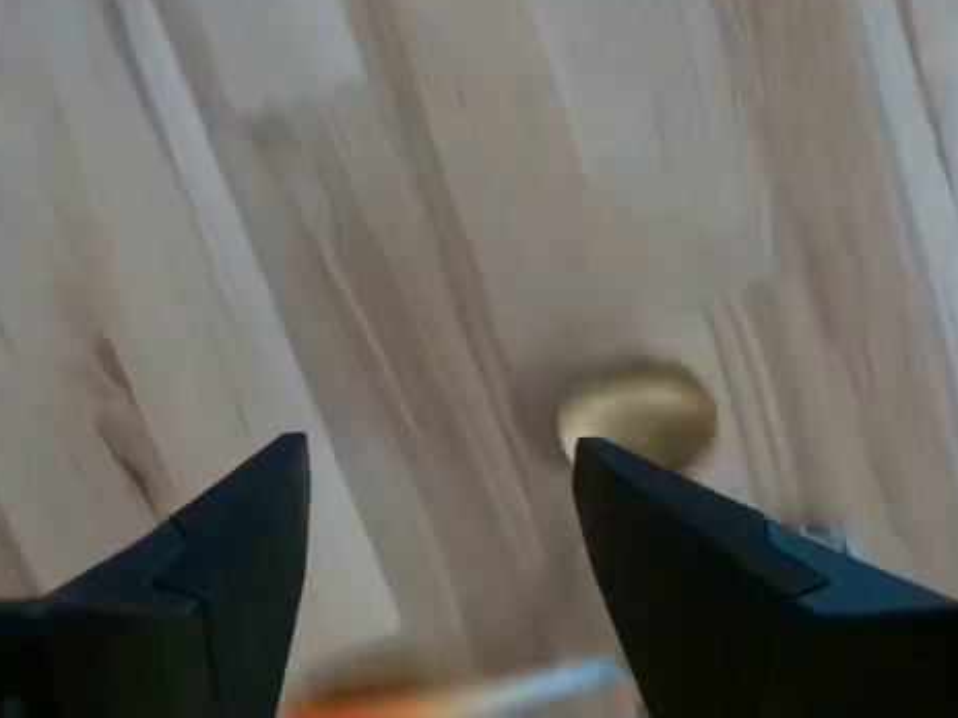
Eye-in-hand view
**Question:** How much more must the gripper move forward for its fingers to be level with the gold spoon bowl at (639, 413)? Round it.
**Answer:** 7 cm

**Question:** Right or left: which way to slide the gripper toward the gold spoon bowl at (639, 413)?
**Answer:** right

